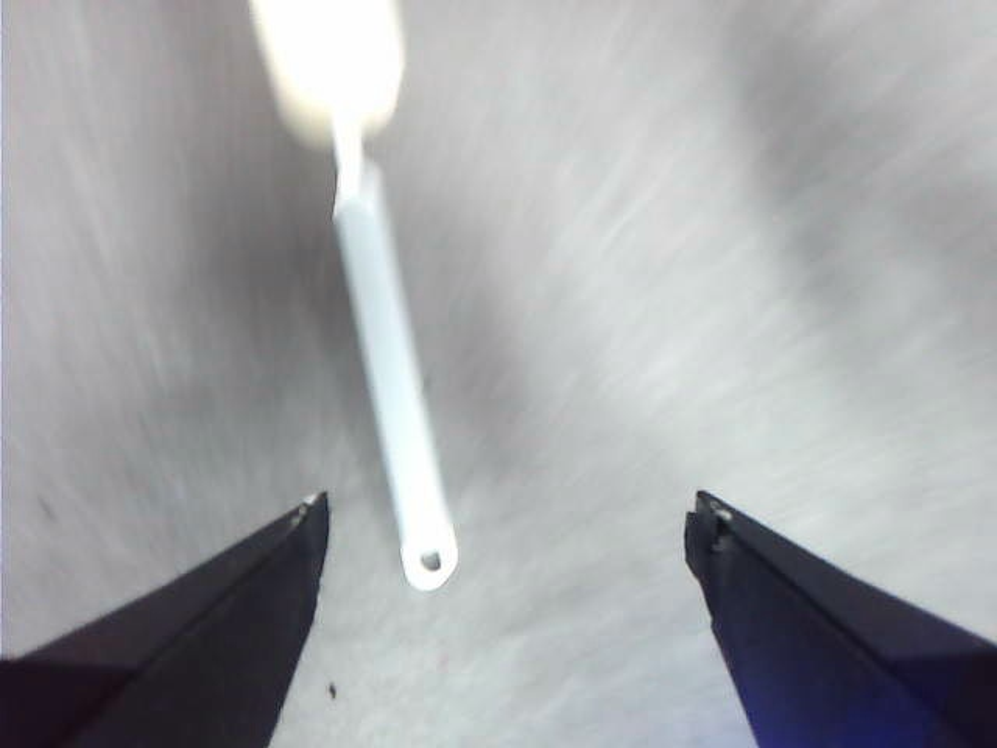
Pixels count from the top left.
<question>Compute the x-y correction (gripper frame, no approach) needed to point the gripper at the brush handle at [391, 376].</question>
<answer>Left by 48 millimeters; down by 29 millimeters.</answer>
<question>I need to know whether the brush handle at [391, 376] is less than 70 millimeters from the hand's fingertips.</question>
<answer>No.</answer>
